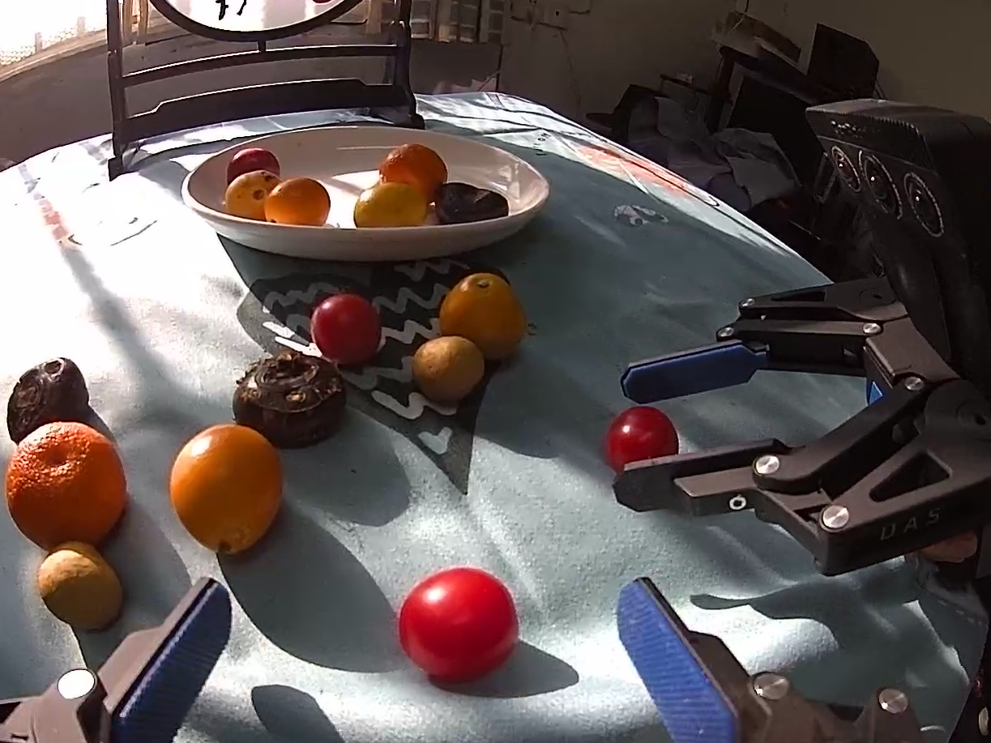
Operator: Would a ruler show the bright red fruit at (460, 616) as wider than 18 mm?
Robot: yes
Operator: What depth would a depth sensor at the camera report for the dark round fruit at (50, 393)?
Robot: about 161 mm
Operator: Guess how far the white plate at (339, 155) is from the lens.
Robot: about 383 mm
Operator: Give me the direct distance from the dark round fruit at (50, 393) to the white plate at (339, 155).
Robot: about 330 mm
